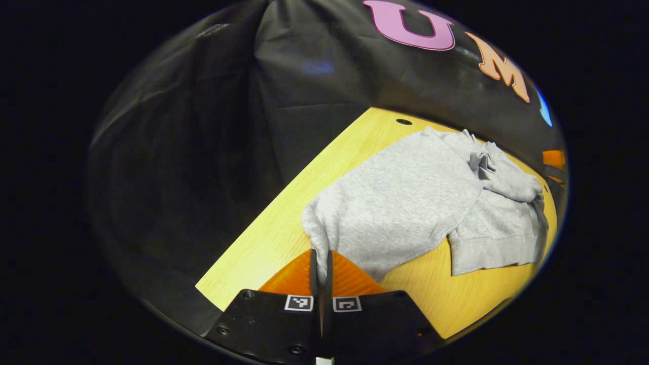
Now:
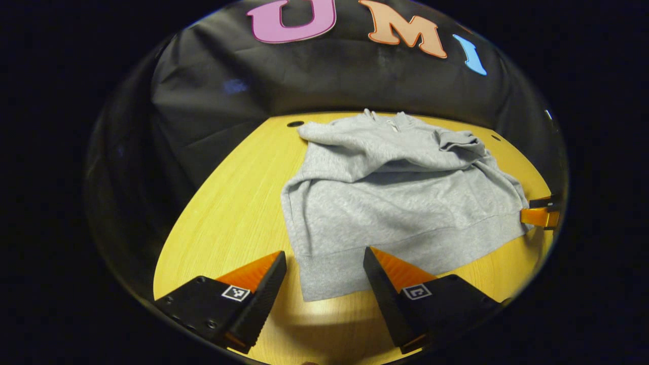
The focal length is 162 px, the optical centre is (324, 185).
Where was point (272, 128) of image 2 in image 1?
[381, 119]
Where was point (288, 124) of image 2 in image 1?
[396, 120]
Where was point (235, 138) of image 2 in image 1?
[334, 116]
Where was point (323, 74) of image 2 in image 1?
[435, 85]
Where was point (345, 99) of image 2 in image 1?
[446, 113]
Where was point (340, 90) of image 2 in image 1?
[445, 104]
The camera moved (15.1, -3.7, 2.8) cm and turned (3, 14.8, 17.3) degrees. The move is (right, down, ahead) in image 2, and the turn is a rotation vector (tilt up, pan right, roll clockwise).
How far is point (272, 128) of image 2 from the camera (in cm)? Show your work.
In image 1: (381, 119)
Lens distortion: too large to triangulate
Depth ~ 46.0 cm
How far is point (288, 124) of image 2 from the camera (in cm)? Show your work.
In image 1: (396, 120)
Lens distortion: too large to triangulate
Depth ~ 47.0 cm
